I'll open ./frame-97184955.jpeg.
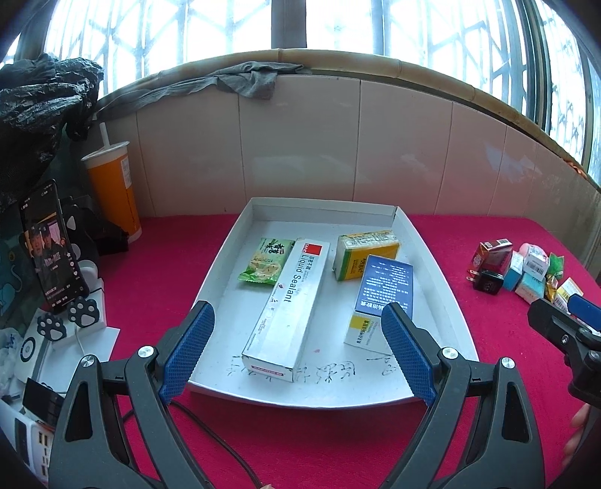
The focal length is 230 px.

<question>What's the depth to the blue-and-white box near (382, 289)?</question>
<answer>18.9 centimetres</answer>
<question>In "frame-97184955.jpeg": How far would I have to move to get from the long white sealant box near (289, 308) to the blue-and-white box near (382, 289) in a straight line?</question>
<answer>8.3 centimetres</answer>
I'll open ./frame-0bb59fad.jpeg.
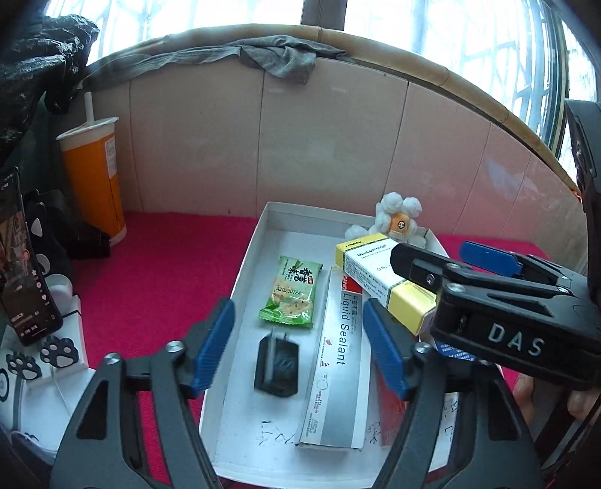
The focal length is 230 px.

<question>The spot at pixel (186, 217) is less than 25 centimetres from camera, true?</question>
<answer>no</answer>
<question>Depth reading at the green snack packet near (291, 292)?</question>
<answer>22.1 centimetres</answer>
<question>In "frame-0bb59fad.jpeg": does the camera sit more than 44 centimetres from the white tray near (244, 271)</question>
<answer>no</answer>
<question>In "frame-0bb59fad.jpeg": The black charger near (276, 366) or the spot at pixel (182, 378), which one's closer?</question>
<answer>the spot at pixel (182, 378)</answer>
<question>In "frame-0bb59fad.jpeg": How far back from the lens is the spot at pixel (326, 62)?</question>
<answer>21.9 centimetres</answer>
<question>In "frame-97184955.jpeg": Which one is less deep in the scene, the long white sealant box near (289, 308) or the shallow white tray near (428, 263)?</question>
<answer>the long white sealant box</answer>
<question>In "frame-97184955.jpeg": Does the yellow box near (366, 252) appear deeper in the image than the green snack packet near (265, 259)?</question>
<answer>no</answer>
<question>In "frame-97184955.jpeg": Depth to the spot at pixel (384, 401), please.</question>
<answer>12.2 centimetres</answer>
